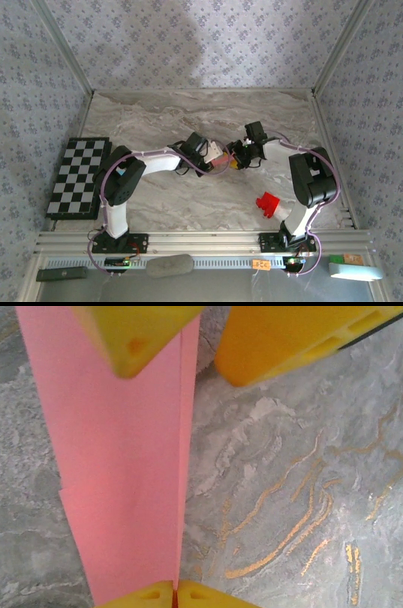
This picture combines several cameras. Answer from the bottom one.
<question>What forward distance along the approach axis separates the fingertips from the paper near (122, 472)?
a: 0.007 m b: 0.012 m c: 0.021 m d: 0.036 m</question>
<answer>d</answer>
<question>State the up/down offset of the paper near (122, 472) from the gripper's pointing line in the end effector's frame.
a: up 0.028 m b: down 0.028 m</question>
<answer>a</answer>
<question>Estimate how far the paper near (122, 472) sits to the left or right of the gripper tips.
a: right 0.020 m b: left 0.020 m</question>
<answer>b</answer>
